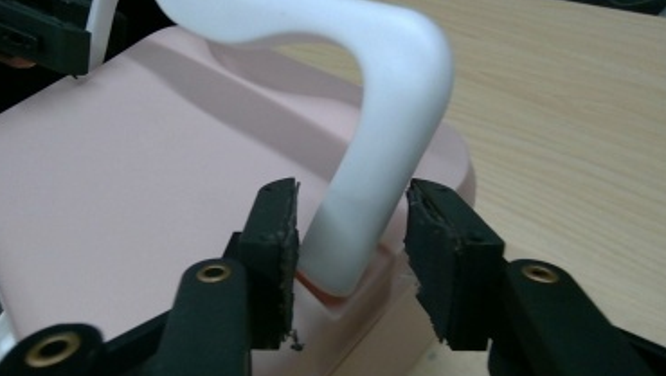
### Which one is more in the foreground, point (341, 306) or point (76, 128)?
Point (341, 306) is closest.

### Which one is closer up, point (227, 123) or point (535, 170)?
It's point (227, 123).

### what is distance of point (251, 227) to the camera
Its depth is about 3.0 inches.

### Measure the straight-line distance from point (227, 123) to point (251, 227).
Around 4.1 inches.

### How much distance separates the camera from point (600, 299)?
Its depth is about 9.5 inches.

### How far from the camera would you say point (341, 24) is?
Approximately 3.9 inches.

